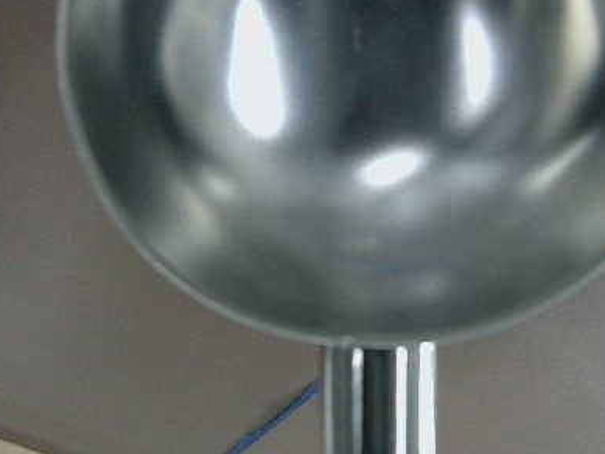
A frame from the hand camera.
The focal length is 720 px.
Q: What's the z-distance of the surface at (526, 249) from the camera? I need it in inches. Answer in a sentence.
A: I'd say 4.4 in.
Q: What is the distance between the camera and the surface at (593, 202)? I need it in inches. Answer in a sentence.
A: It's 4.4 in away.
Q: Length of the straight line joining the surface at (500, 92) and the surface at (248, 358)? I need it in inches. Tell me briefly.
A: Approximately 13.4 in.
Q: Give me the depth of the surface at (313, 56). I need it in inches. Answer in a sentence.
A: The camera is 4.9 in from the surface at (313, 56).
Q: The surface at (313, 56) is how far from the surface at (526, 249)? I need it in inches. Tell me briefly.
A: Estimated: 1.9 in.
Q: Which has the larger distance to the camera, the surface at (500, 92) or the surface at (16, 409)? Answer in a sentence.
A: The surface at (16, 409) is deeper.
